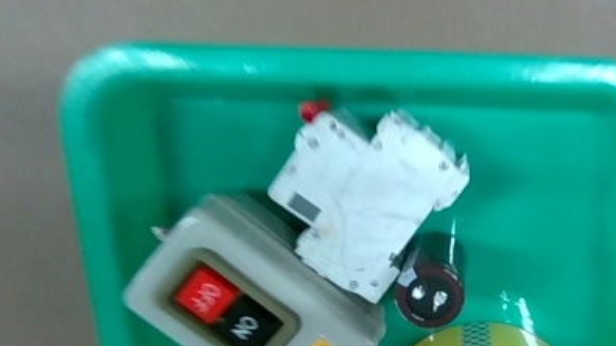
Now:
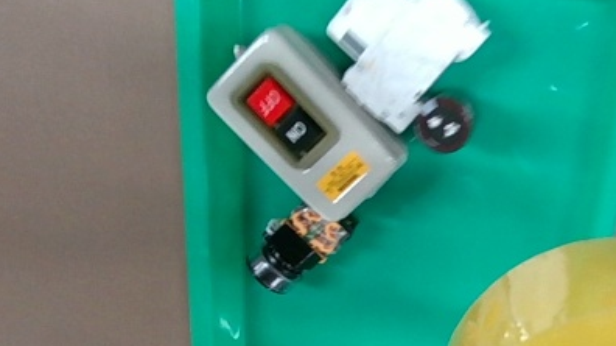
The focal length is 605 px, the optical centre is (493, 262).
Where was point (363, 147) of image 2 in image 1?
[331, 332]
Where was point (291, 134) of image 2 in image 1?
[239, 331]
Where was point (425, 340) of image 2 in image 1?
out of view
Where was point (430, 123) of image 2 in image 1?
[412, 295]
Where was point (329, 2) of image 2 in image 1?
[268, 153]
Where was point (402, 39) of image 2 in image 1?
[364, 195]
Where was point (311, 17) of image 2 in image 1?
[248, 172]
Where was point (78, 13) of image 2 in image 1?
out of view
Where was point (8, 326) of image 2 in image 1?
out of view
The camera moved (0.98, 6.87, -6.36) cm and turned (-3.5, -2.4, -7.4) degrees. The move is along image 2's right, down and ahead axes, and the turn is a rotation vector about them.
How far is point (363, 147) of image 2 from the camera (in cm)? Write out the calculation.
Match in image 1: (331, 332)
Lens distortion: small
With the camera's turn undone = (331, 332) rotated by (3.5, 2.4, 7.4) degrees = (353, 275)
Disparity in y = 275 − 147 = 128 px
Pixels from centre = 275 − 262 = 13 px
Depth = (focal length × move down − pixels from centre × move ahead) ÷ disparity = (605 × 6.87 − 13 × (-6.36)) ÷ 128 = (4156.35 − (-82.68)) ÷ 128 = 4239.03 ÷ 128 = 33.1 cm
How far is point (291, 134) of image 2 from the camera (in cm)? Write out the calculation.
Match in image 1: (239, 331)
Lens distortion: small
With the camera's turn undone = (239, 331) rotated by (3.5, 2.4, 7.4) degrees = (265, 262)
Disparity in y = 262 − 134 = 128 px
Pixels from centre = 262 − 262 = 0 px
Depth = (focal length × move down − pixels from centre × move ahead) ÷ disparity = (605 × 6.87 − 0 × (-6.36)) ÷ 128 = (4156.35 − 0) ÷ 128 = 4156.35 ÷ 128 = 32.5 cm
